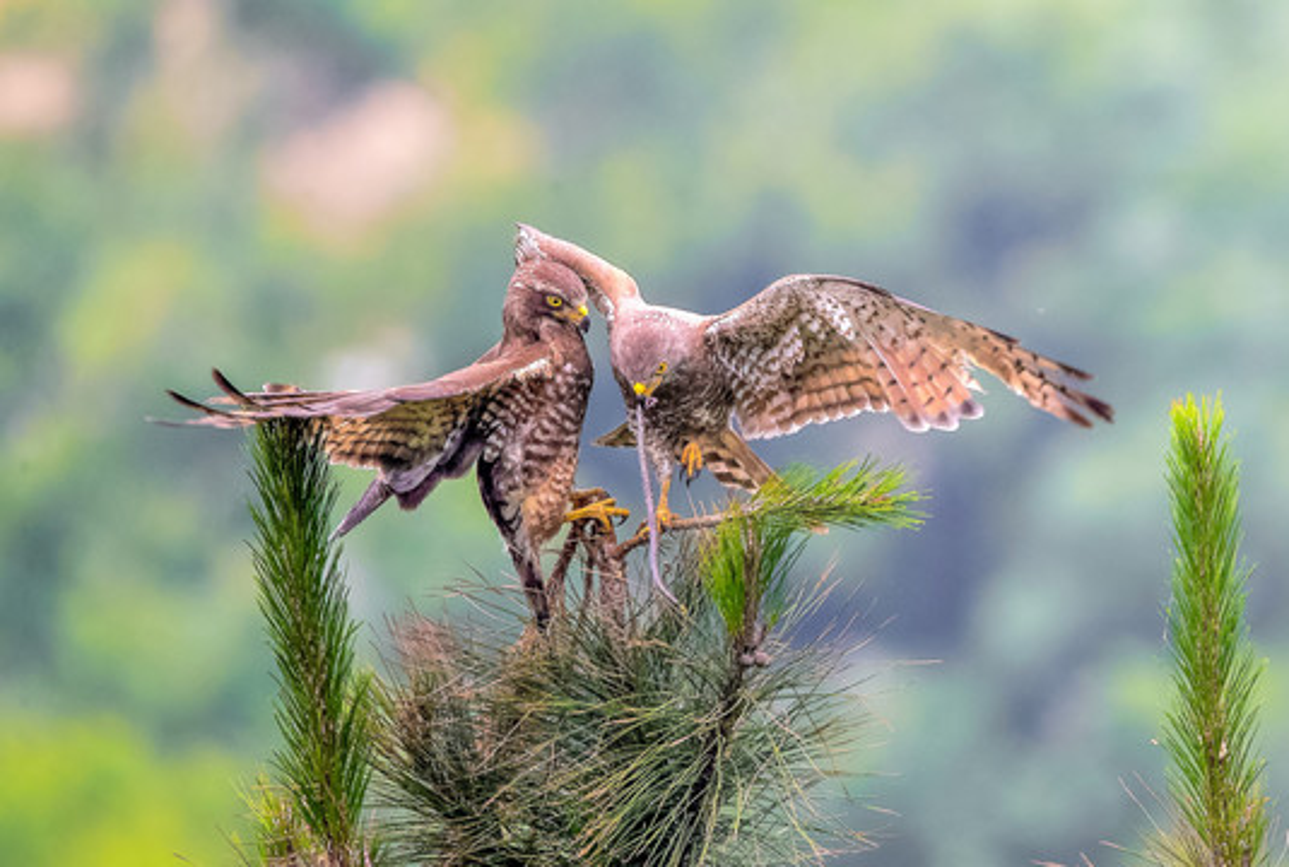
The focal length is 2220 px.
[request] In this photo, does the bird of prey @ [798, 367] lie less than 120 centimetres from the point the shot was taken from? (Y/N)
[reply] N
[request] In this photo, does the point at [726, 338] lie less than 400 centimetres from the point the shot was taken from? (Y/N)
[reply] Y
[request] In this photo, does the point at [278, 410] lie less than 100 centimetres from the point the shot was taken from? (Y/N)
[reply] N
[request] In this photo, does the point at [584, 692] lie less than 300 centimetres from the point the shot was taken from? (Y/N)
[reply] Y
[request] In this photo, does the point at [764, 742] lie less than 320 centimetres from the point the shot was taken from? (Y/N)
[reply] Y
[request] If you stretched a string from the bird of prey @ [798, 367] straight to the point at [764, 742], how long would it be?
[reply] 493 millimetres
